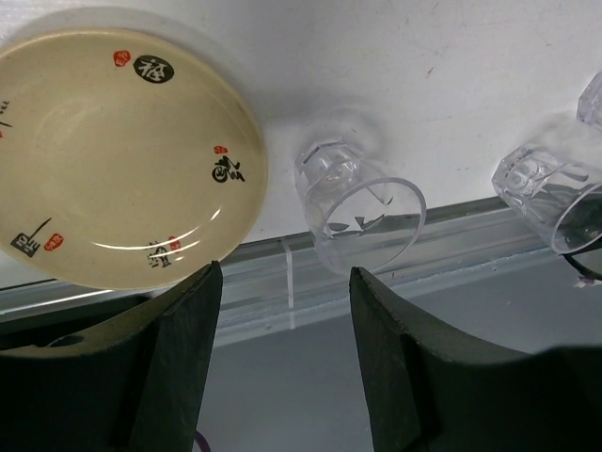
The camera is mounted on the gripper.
approach-axis distance from the jaw tips to the tan plate located at (134,169) - 0.07 metres
lateral correction for the tan plate located at (134,169) - 0.09 metres left
